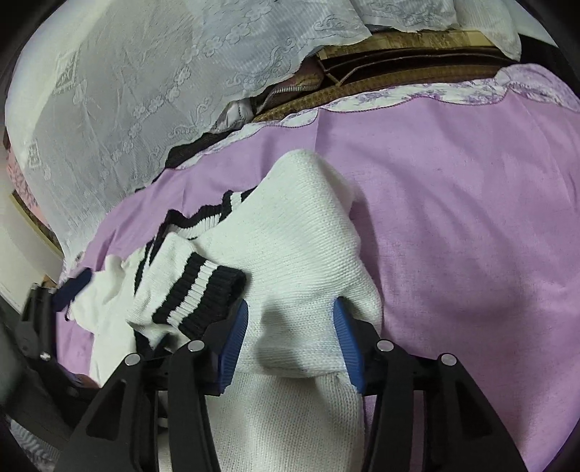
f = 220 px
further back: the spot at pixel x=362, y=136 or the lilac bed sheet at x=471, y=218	spot at pixel x=362, y=136
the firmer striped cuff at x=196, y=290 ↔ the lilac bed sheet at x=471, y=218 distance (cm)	19.4
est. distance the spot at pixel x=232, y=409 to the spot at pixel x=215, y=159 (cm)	32.0
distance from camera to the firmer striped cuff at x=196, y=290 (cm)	14.7
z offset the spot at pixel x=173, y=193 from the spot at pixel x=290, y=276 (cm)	21.6
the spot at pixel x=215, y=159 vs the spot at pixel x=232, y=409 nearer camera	spot at pixel x=232, y=409
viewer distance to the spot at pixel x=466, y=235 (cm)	10.5
